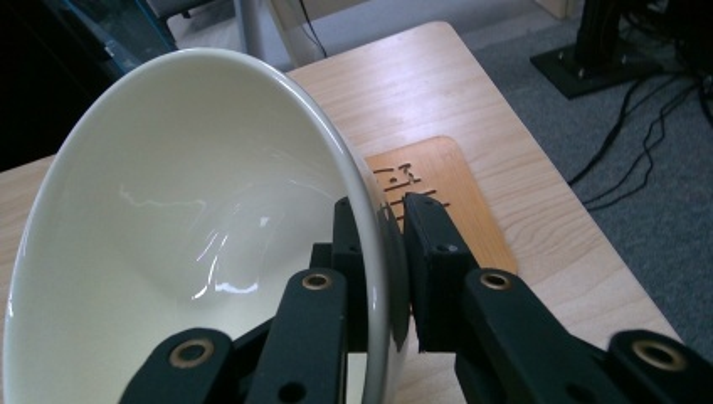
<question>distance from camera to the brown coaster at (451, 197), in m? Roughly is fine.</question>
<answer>0.25</answer>
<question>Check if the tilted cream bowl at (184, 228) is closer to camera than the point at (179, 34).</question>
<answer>yes</answer>
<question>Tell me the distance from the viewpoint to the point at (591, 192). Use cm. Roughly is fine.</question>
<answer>99</answer>
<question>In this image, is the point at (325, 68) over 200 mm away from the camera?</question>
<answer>yes</answer>
